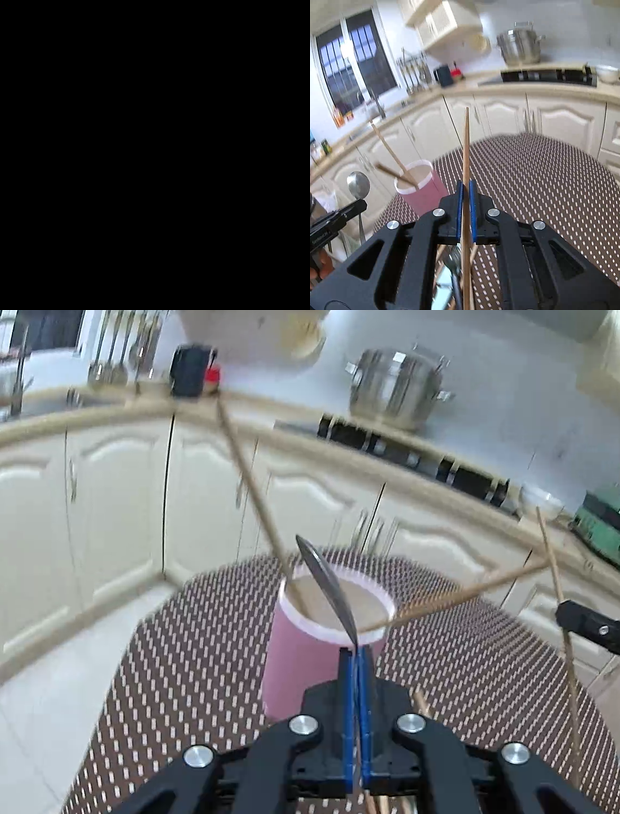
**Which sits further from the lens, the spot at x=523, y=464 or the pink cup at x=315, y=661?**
The spot at x=523, y=464

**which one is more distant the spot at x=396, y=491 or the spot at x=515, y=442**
The spot at x=515, y=442

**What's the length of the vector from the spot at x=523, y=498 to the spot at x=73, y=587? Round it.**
1.49 m

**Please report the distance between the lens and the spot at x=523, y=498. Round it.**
0.83 m

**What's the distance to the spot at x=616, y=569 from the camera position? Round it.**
0.67 m

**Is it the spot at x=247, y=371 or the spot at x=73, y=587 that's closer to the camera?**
The spot at x=73, y=587

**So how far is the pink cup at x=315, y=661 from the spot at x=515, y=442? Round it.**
1.27 m

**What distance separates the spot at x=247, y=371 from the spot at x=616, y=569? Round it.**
1.77 m

